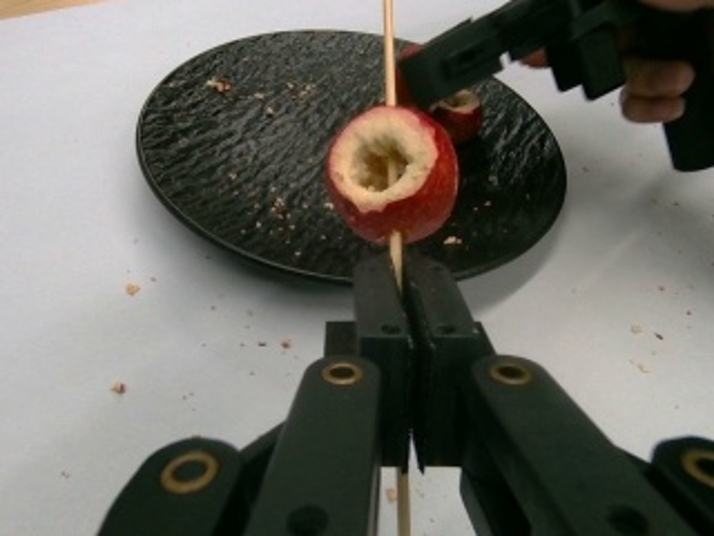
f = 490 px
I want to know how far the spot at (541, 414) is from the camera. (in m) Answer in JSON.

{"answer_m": 0.06}

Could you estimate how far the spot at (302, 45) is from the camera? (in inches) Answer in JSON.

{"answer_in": 12}

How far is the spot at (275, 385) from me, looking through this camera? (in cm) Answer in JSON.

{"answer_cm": 17}

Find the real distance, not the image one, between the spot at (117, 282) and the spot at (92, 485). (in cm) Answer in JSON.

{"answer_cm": 8}

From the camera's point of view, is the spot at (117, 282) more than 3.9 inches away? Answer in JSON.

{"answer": true}

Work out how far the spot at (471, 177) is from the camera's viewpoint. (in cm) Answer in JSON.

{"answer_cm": 24}

